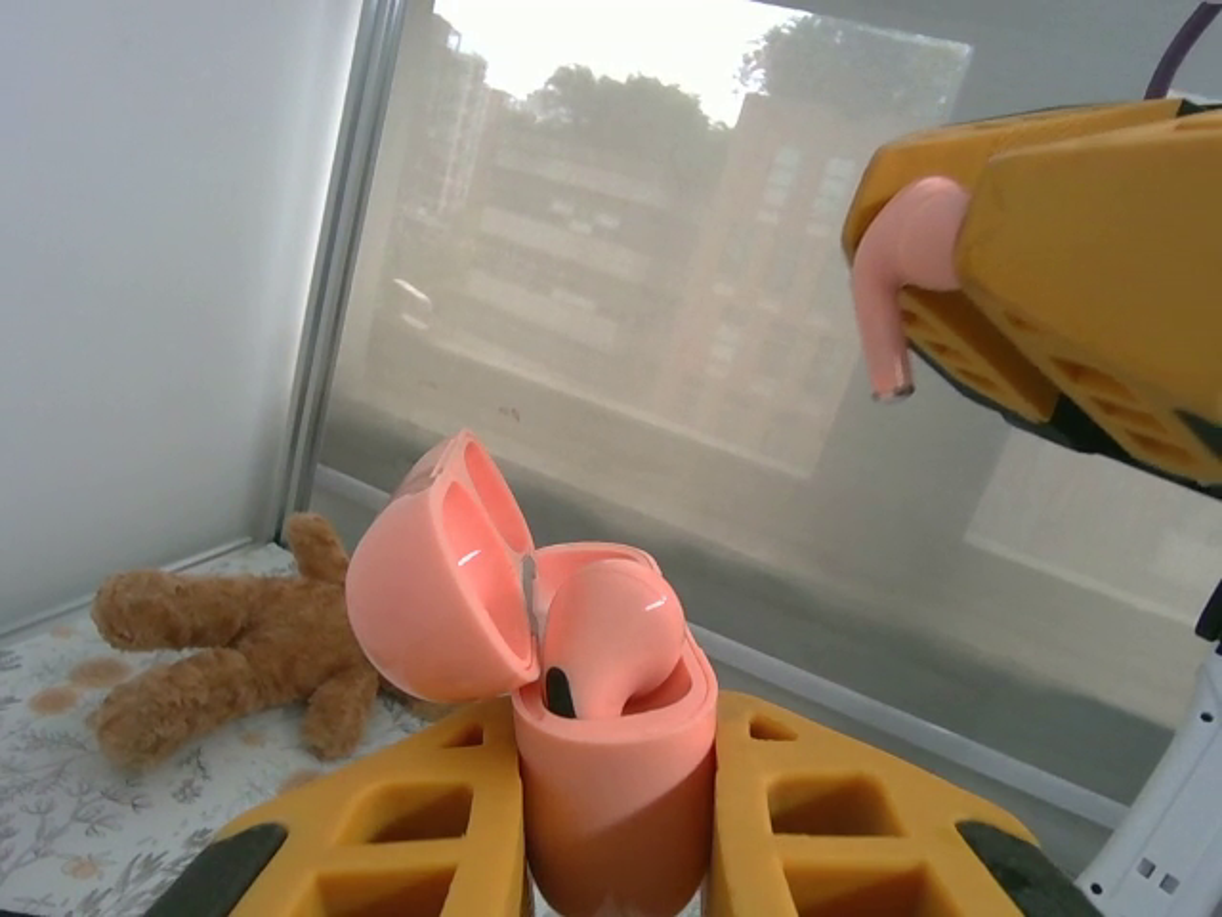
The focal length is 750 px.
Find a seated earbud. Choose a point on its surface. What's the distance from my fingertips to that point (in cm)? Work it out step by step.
Where the fingertips would meet: at (618, 739), depth: about 9.3 cm
Seated earbud: at (617, 629), depth: about 7.5 cm
Ahead = object depth - fingertip depth = 7.5 - 9.3 = -1.8 cm
Right of the fingertips: about 0.0 cm
Down from the fingertips: about -1.8 cm
Total distance = sqrt(ahead^2 + right^2 + down^2) = sqrt((-1.8)^2 + 0.0^2 + (-1.8)^2) = 2.5 cm
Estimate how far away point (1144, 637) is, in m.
0.703
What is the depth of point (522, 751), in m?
0.075
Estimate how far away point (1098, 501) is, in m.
0.692
